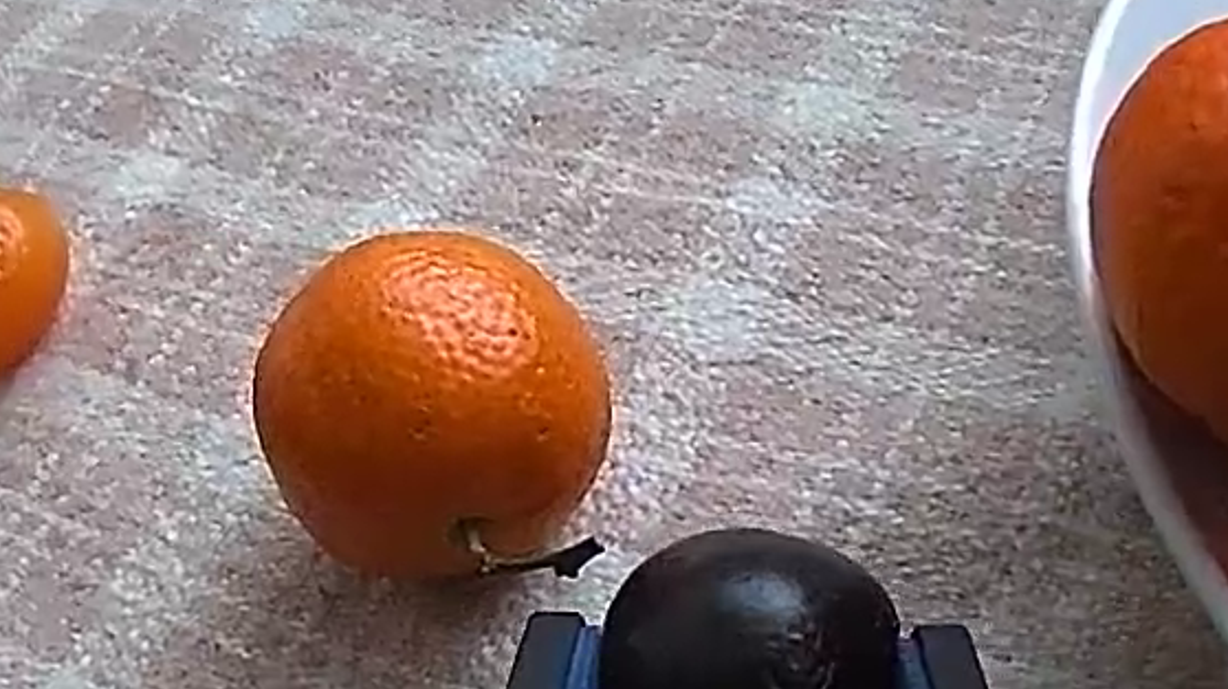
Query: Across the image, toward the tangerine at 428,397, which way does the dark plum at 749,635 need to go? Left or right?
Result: left
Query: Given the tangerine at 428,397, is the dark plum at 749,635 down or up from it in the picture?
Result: down
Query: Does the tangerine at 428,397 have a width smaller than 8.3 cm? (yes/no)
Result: yes
